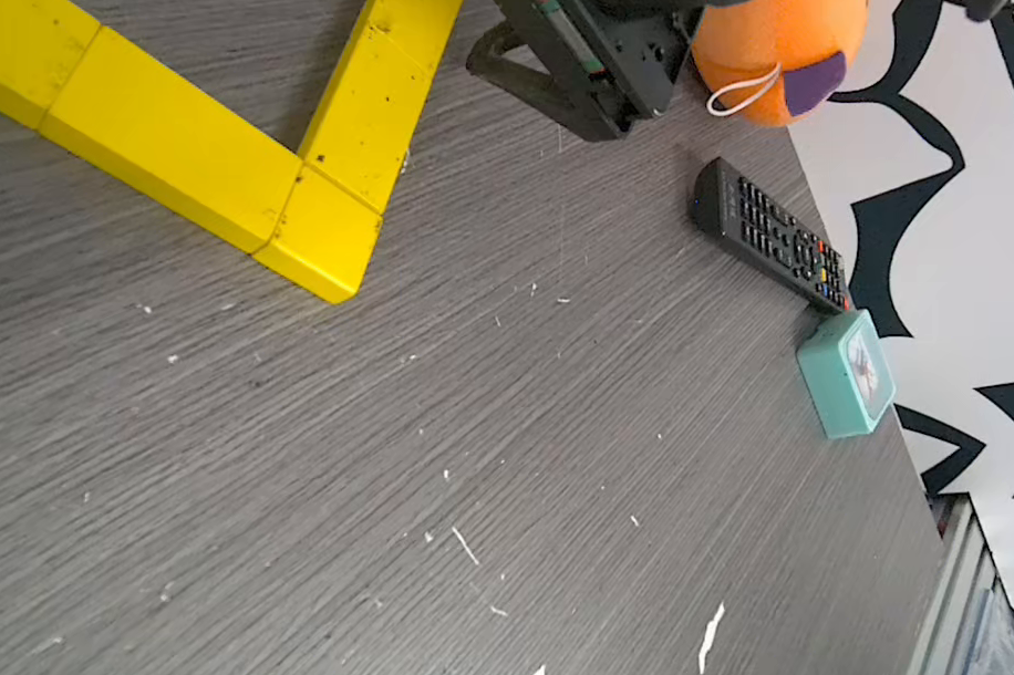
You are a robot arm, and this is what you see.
From the image, the width of the short yellow brick located at (x=138, y=121) is estimated at 1.3 in.
When the short yellow brick located at (x=138, y=121) and the black remote control are compared by distance to the camera, the closer is the short yellow brick.
